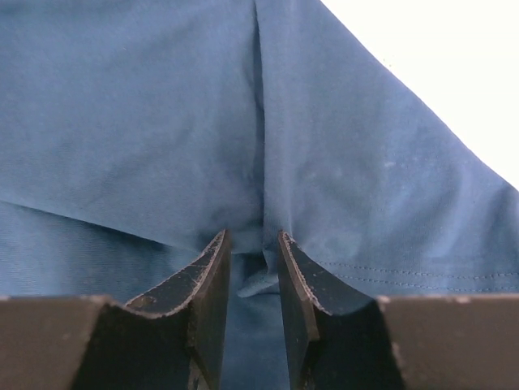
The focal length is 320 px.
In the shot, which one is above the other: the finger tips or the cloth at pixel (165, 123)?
The cloth at pixel (165, 123).

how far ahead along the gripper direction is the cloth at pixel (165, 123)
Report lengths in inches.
Roughly 1.5 in.

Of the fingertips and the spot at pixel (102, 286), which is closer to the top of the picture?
The fingertips.

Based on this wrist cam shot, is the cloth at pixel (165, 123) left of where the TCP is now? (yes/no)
Yes.

